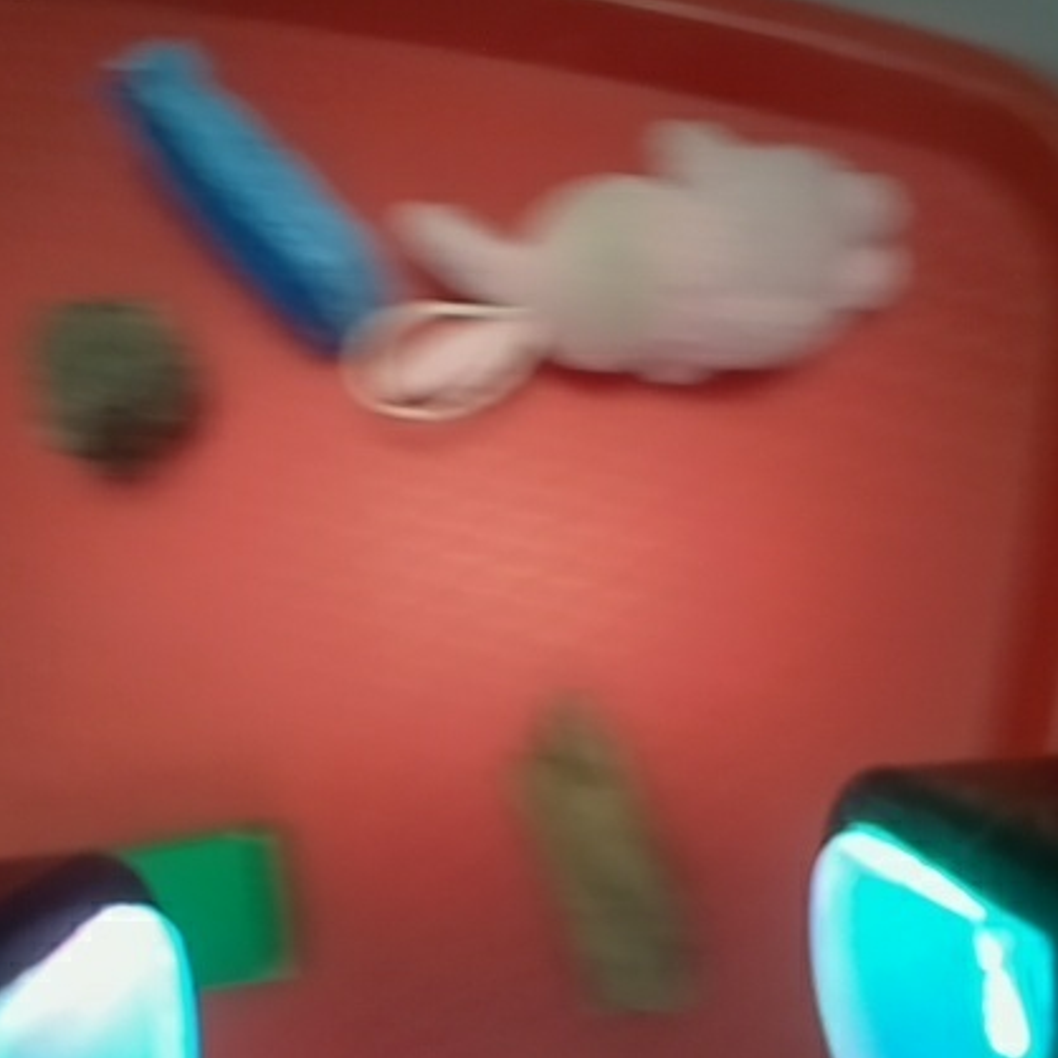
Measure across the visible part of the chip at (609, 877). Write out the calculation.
Real size ≈ 6.5 cm
Endpoints: (549, 714), (659, 1010)
Apparent size = sqrt((659 - 549)^2 + (1010 - 714)^2) = 316 px
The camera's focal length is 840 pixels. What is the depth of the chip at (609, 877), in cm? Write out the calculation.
Depth = focal length * real size / apparent size = 840 * 6.5 / 316 = 17.3 cm
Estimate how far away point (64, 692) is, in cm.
17.8
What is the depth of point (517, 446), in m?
0.186
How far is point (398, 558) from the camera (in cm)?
18.3
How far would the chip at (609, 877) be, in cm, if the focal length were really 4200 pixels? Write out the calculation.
Depth = focal length * real size / apparent size = 4200 * 6.5 / 316 = 86.4 cm
